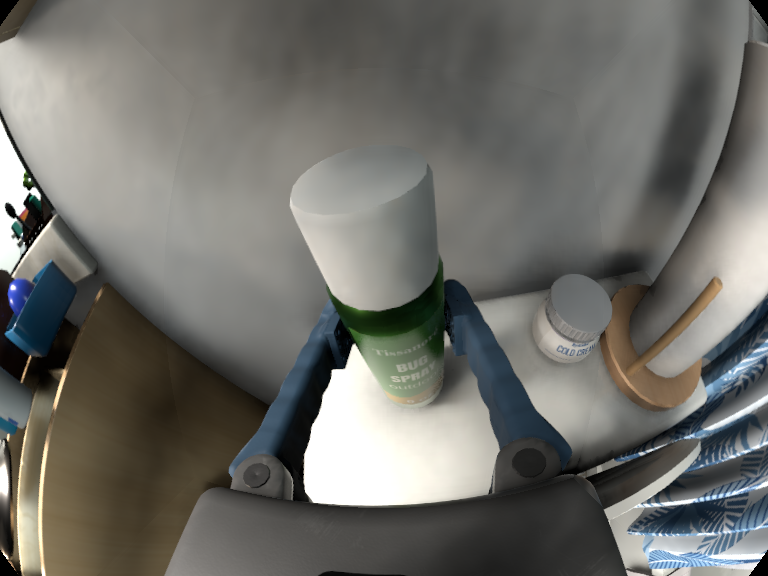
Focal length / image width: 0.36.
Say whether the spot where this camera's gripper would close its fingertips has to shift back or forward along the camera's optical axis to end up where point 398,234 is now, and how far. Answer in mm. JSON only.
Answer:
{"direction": "back", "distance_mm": 92}

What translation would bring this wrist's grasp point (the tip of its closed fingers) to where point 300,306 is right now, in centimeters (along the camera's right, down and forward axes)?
(-10.0, 0.5, 12.2)

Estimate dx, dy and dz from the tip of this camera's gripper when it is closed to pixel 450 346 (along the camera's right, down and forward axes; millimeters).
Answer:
(56, 41, 84)

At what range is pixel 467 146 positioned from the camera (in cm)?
16.9

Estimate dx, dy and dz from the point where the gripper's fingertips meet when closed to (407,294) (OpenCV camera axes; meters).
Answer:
(0.001, -0.013, -0.069)

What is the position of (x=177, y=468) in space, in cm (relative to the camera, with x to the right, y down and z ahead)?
(-31.4, 27.5, 28.1)

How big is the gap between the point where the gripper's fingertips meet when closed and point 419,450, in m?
0.12

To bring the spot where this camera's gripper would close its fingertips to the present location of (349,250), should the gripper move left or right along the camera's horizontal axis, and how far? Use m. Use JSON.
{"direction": "left", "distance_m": 0.019}

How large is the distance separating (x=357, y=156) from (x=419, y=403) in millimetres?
187

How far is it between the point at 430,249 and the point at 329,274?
3.8 cm

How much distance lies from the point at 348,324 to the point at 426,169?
7.6 centimetres

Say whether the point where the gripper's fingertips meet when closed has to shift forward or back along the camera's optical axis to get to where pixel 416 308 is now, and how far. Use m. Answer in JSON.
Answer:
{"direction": "back", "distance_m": 0.063}

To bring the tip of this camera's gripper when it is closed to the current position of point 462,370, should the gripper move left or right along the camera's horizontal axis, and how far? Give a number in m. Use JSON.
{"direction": "right", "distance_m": 0.064}

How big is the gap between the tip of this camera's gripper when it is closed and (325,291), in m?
0.12

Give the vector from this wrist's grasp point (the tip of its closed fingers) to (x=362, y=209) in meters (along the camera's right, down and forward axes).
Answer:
(-0.014, -0.037, -0.100)

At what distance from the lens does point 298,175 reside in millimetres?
180

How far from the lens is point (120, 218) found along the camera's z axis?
7.04 inches

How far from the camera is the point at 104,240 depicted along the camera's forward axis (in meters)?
0.19

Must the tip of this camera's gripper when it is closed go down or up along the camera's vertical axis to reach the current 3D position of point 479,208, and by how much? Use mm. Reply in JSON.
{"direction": "up", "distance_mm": 79}

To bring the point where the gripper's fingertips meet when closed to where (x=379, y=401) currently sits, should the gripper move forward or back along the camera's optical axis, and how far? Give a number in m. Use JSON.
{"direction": "forward", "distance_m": 0.062}
